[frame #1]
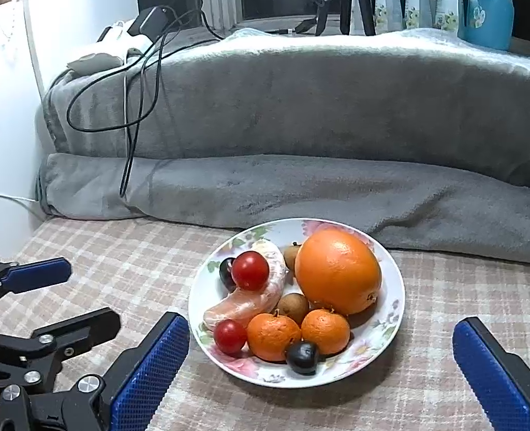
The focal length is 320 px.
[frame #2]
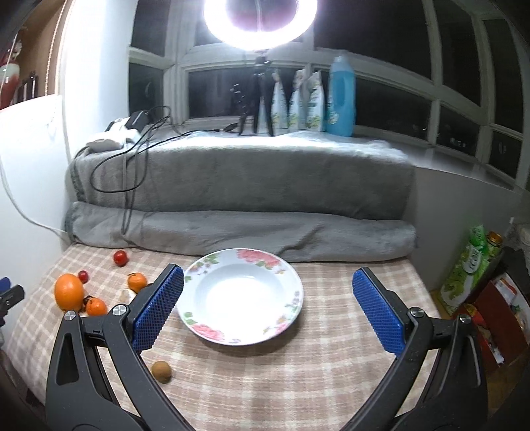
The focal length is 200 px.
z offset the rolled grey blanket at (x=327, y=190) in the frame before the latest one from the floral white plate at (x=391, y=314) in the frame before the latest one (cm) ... 11.4
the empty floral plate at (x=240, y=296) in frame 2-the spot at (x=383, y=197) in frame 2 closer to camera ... empty floral plate at (x=240, y=296) in frame 2
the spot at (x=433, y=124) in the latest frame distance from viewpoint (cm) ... 93.0
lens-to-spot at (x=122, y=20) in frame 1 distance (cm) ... 58.6
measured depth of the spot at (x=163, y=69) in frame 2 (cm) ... 81.7
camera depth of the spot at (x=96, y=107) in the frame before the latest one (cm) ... 42.1
